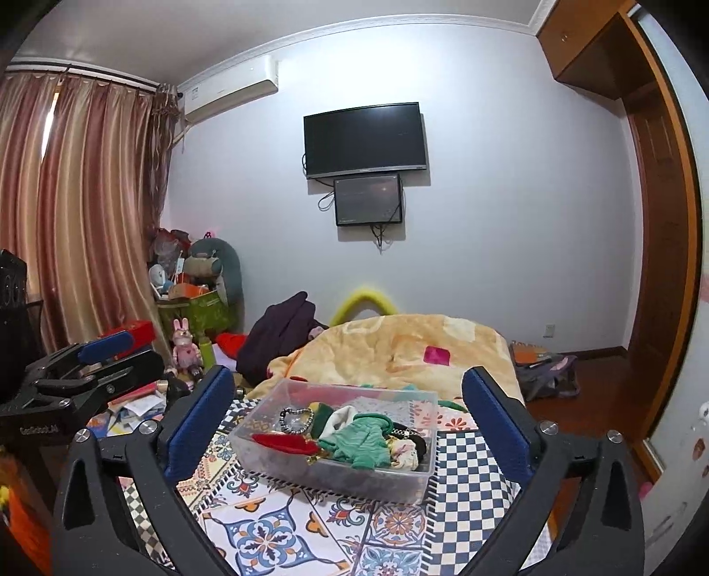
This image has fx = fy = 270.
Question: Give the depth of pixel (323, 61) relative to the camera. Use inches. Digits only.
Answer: 55.0

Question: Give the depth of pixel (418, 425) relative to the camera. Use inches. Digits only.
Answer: 15.5

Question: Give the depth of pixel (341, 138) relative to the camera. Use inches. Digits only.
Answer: 57.7

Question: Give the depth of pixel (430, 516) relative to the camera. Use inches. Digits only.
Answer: 9.1

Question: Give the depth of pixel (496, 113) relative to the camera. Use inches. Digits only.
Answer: 49.3

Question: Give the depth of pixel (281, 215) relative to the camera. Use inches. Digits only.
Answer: 68.9

